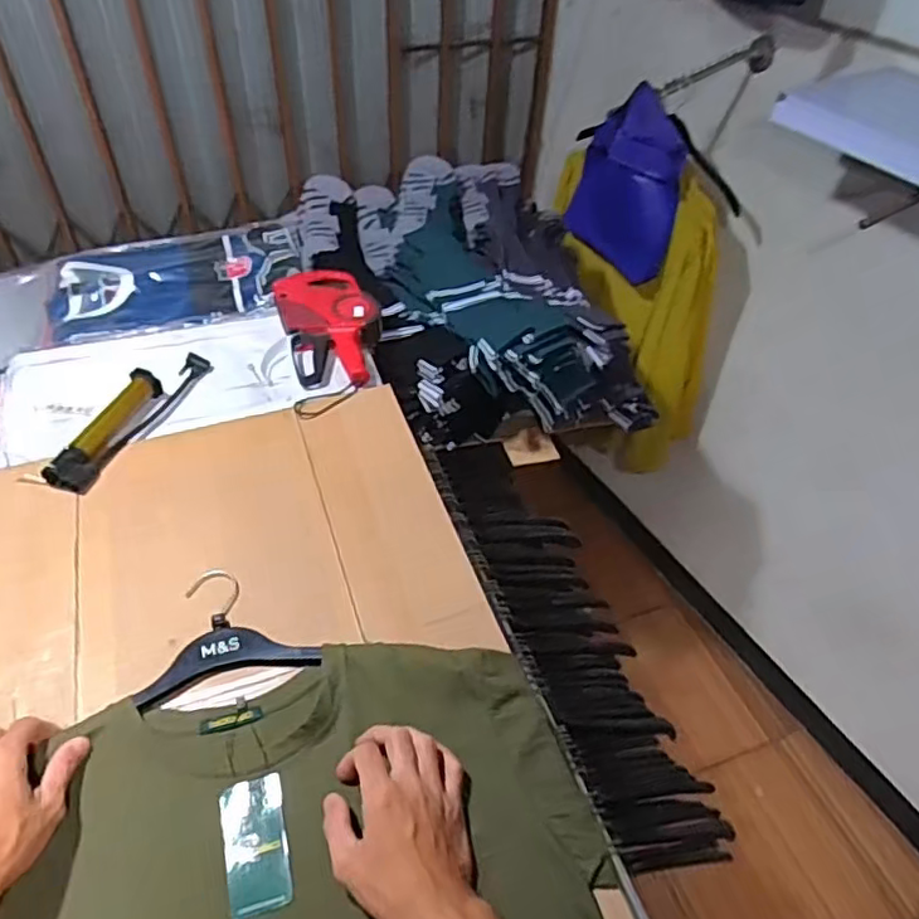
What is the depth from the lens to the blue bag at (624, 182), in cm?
146.3
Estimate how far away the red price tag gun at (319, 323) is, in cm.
100.6
